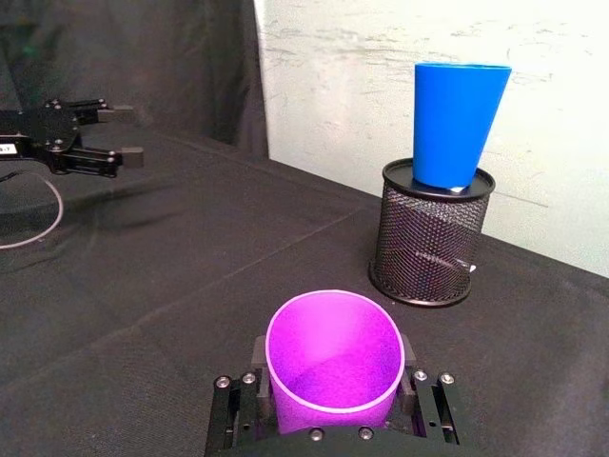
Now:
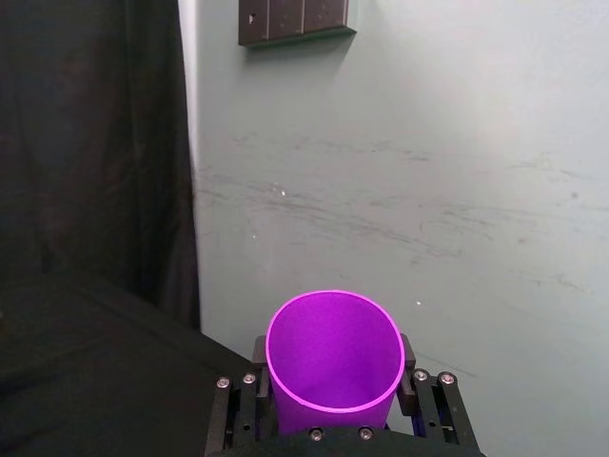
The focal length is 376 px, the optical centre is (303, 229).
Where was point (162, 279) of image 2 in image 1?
[235, 141]
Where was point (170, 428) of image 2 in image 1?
[274, 216]
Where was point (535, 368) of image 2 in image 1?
out of view
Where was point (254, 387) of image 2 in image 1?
on the gripper
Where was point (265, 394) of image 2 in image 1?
on the gripper
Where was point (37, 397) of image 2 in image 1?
[161, 197]
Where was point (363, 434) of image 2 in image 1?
on the gripper
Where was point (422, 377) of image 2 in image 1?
on the gripper
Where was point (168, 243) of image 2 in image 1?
[239, 105]
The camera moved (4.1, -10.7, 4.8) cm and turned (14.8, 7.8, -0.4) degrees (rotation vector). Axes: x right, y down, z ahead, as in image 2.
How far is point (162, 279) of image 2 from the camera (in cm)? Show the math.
Same point in image 1: (235, 141)
Lens distortion: small
Without the rotation = (235, 141) rotated by (-14.8, -7.8, 0.4) degrees = (183, 238)
Shift in y = 238 − 279 = -41 px
Pixels from centre = 238 − 229 = 9 px
Depth = (focal length × move down − pixels from centre × move ahead) ÷ shift = (376 × (-10.7) − 9 × 4.8) ÷ (-41) = (-4023.2 − 43.2) ÷ (-41) = -4066.4 ÷ (-41) = 99.2 cm
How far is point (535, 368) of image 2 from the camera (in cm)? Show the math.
Same point in image 1: out of view, so can't triangulate
Estimated depth ≈ 53.5 cm
